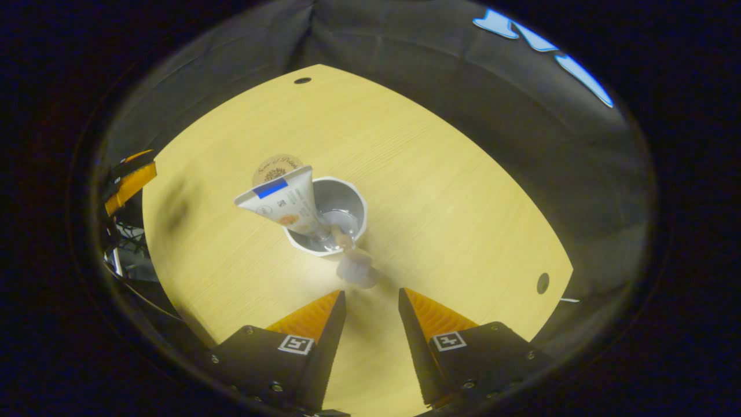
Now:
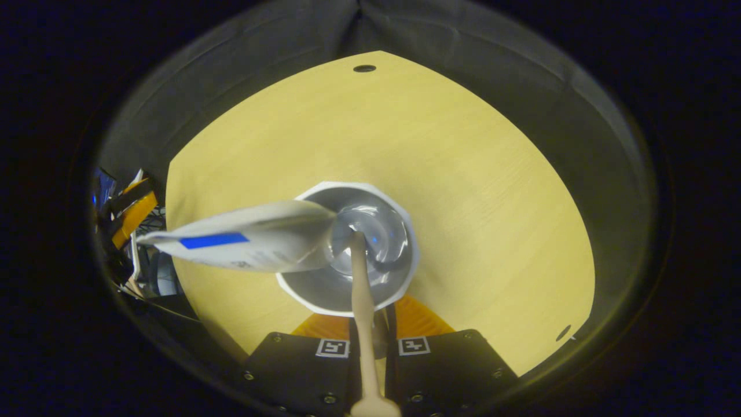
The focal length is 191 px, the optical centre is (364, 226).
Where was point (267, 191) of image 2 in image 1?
[226, 169]
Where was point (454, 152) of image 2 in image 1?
[359, 128]
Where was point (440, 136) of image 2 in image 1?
[349, 119]
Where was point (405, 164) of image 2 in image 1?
[321, 139]
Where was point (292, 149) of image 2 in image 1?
[244, 140]
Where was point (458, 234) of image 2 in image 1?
[363, 178]
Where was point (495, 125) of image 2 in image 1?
[399, 108]
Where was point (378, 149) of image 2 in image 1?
[303, 133]
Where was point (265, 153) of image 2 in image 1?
[225, 146]
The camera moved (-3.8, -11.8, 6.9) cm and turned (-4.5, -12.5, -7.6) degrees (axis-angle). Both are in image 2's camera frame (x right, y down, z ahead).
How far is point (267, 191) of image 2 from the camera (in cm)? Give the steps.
In image 1: (226, 169)
Lens distortion: too large to triangulate
Depth by eye ≈ 24.1 cm
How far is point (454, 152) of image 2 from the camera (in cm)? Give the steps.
In image 1: (359, 128)
Lens distortion: too large to triangulate
Depth by eye ≈ 23.3 cm
